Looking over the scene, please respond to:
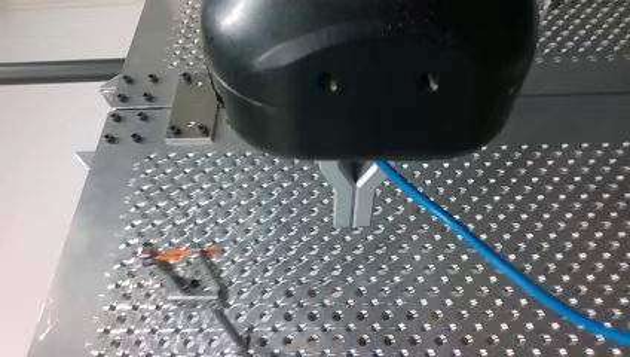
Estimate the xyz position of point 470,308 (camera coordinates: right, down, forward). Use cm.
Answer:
(12.2, 9.4, 36.7)

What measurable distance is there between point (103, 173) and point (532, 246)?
41.7 centimetres

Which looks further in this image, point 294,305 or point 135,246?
point 135,246

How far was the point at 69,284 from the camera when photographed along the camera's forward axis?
0.397 metres

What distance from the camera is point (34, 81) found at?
60.6 centimetres

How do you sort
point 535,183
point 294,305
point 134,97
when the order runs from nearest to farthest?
point 294,305 → point 535,183 → point 134,97

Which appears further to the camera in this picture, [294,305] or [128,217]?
[128,217]

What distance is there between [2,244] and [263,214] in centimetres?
120.2

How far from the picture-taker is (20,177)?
1380 mm

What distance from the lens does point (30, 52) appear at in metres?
1.600

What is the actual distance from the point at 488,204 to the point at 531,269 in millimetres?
69

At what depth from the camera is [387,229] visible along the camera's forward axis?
41.0cm

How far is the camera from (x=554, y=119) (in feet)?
1.542

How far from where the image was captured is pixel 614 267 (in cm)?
37.9

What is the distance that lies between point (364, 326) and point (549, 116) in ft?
0.973

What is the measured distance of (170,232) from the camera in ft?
1.377

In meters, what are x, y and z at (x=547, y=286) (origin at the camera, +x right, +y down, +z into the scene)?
(0.187, 0.077, 0.374)
